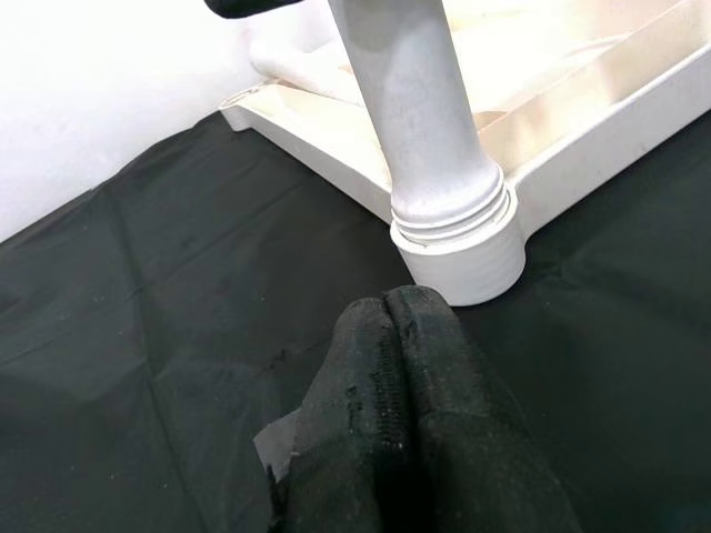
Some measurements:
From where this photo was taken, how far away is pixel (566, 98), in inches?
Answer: 7.8 inches, roughly.
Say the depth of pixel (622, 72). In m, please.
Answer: Its depth is about 0.202 metres.
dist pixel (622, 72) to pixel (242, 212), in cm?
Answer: Around 27.1 centimetres, point to point.
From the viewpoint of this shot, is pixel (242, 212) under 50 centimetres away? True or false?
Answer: true
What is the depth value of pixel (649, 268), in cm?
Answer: I'd say 17.1 centimetres.
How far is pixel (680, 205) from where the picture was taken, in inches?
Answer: That's 7.3 inches.
